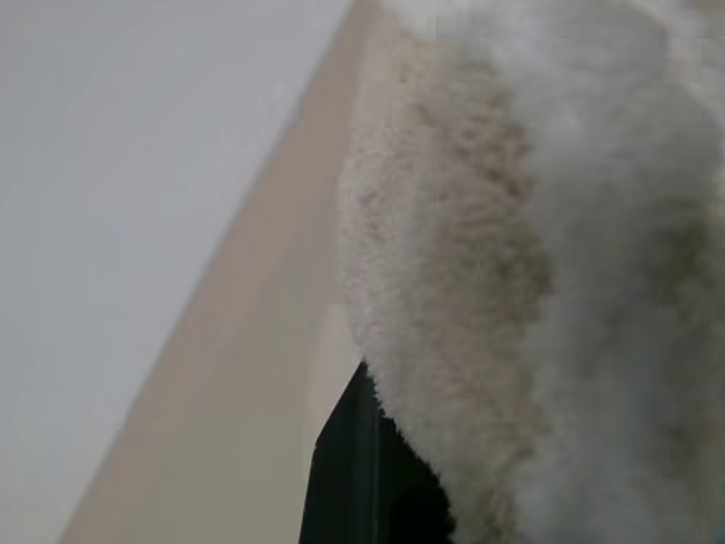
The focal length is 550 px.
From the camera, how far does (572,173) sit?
6.6cm

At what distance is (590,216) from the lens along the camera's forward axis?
6.6 centimetres

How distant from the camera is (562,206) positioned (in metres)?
0.07

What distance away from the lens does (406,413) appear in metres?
0.06

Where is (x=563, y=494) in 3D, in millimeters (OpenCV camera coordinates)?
(22, 24, 58)

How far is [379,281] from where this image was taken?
0.213 feet

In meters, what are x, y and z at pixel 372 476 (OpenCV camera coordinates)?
(0.001, 0.021, 0.056)

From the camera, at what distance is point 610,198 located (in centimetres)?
6.7

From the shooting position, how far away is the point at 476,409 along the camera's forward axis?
0.06 m

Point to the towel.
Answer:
[572,267]

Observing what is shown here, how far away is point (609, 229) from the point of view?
0.07 m
